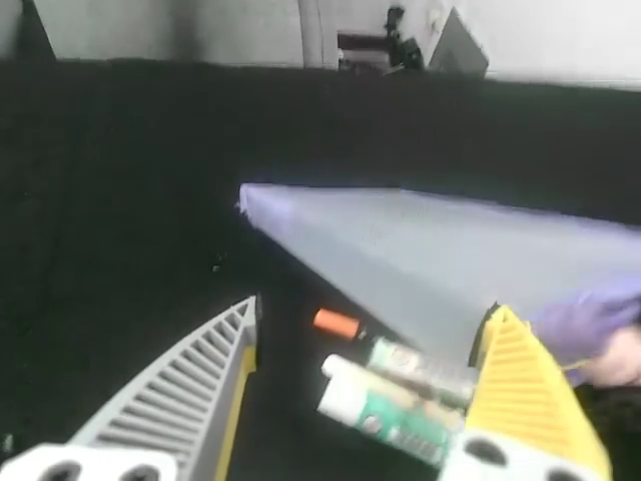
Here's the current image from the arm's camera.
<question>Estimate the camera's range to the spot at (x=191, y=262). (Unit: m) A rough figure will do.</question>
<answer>It's 0.31 meters away.</answer>
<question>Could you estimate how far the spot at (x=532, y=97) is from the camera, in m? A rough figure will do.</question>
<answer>The depth is 0.39 meters.</answer>
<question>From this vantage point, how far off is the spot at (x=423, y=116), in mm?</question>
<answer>Roughly 386 millimeters from the viewpoint.</answer>
